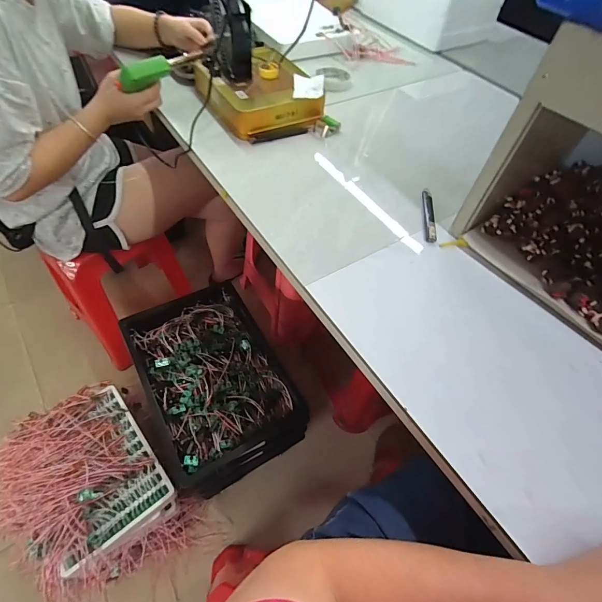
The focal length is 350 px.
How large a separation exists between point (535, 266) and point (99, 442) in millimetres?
966

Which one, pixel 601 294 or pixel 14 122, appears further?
pixel 14 122

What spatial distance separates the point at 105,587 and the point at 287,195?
996 millimetres

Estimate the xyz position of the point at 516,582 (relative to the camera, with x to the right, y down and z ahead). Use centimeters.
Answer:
(16.6, 21.7, 27.1)

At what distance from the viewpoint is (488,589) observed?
265mm

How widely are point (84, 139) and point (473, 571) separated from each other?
823mm

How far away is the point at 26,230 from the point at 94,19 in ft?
1.582

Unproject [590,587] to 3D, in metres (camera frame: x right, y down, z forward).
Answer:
(0.214, 0.211, 0.259)

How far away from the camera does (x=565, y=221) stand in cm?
51.0

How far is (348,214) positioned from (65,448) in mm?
834

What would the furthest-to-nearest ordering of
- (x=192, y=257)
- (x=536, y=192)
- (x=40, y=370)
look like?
(x=192, y=257) > (x=40, y=370) > (x=536, y=192)

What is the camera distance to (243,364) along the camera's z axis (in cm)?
86.8

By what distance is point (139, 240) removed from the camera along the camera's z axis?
881 millimetres

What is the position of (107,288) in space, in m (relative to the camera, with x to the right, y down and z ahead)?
(-0.717, -0.047, 1.301)

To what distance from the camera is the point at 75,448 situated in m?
0.825

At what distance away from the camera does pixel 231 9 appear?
61.8 cm

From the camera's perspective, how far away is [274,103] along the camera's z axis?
65.6cm

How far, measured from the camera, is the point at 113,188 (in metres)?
0.804

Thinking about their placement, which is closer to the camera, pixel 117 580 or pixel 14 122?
pixel 14 122

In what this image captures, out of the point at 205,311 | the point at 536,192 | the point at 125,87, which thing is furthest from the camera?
the point at 205,311

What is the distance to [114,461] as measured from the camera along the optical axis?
2.675ft

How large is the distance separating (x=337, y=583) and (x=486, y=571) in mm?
121

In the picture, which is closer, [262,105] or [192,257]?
[262,105]
